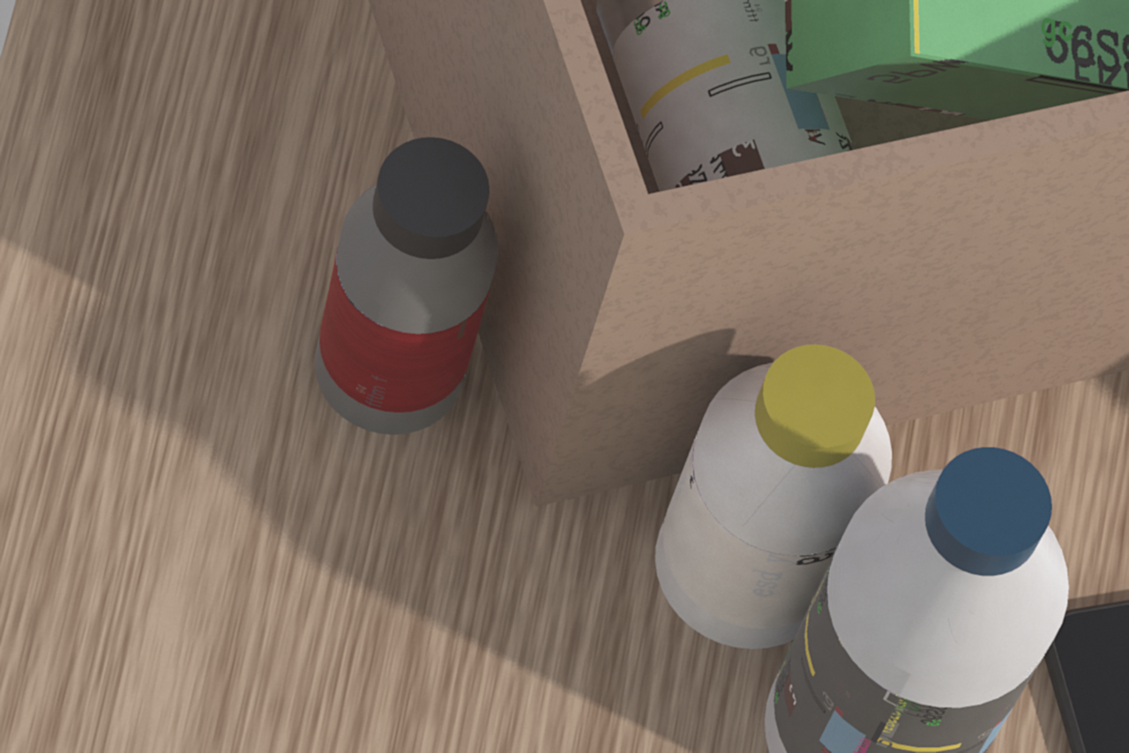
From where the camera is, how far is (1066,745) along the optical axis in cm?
136.3

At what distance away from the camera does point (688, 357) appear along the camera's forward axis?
1.307 metres

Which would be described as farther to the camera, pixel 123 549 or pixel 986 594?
pixel 123 549

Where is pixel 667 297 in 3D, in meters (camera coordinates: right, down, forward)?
(0.027, -0.021, 1.266)

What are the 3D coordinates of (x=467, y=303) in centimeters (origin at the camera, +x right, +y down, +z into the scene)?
(-2.6, -2.0, 131.1)

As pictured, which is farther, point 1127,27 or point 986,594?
point 1127,27

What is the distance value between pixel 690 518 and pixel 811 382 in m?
0.067

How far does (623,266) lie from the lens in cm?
123.9

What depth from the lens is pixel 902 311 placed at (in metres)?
1.324

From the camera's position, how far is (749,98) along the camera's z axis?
53.97 inches

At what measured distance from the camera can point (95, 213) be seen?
4.571 feet

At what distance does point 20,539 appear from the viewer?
1.347 m

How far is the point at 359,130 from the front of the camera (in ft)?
4.648

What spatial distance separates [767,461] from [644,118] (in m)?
0.148

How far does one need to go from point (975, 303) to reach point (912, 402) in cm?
6.2

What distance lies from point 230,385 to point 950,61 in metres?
0.232

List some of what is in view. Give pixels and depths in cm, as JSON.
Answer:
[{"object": "bottle", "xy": [926, 615], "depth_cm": 123.5}]
